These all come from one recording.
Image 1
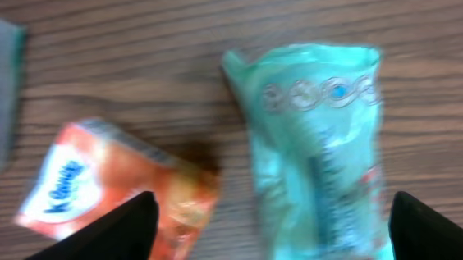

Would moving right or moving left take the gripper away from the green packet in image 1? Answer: left
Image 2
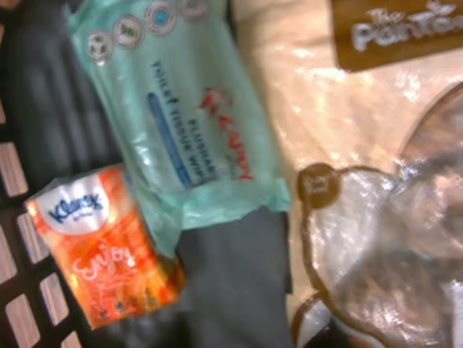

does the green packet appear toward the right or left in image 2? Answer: left
